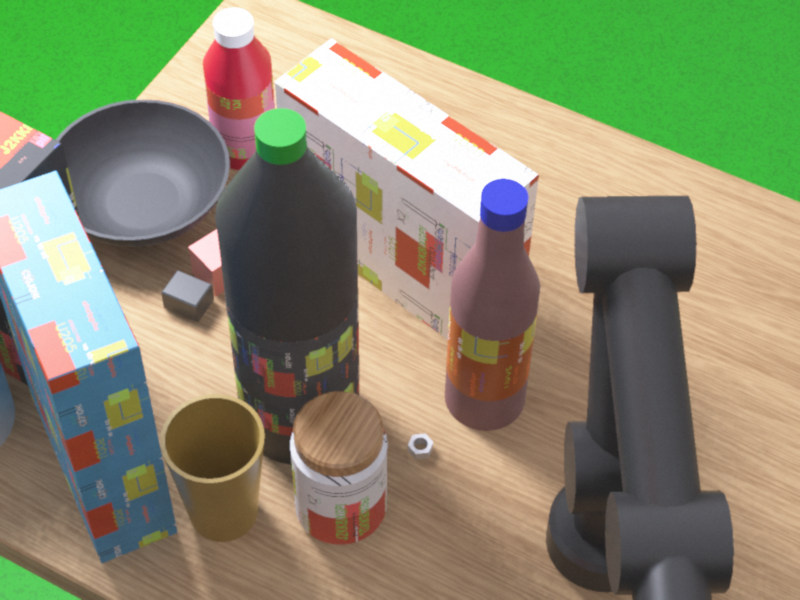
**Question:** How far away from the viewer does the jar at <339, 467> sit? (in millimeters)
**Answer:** 1056

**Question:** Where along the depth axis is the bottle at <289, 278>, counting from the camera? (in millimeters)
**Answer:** 999

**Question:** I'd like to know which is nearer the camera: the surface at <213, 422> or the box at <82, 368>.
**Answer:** box at <82, 368>

